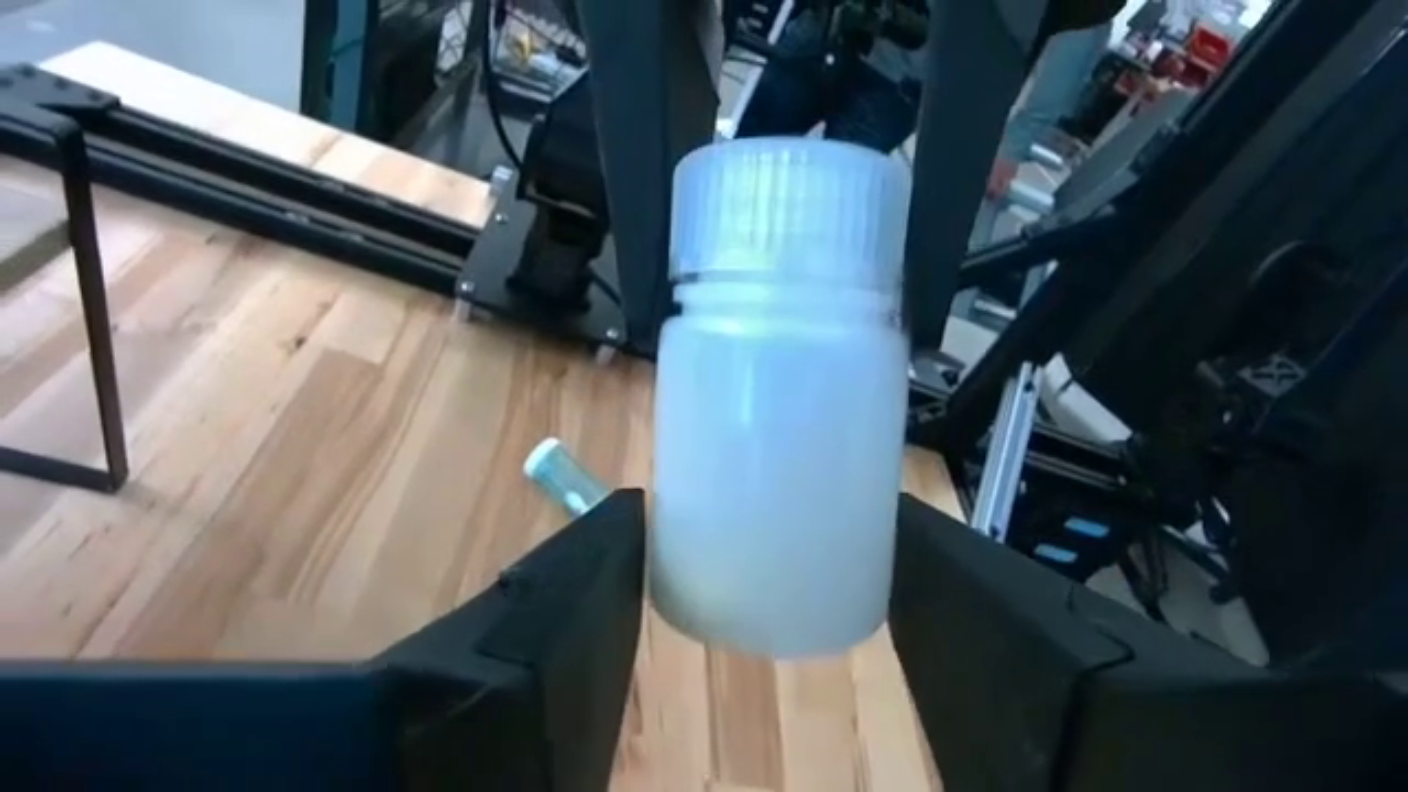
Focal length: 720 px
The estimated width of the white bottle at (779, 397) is 3 cm.
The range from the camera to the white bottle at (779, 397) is 9 cm.
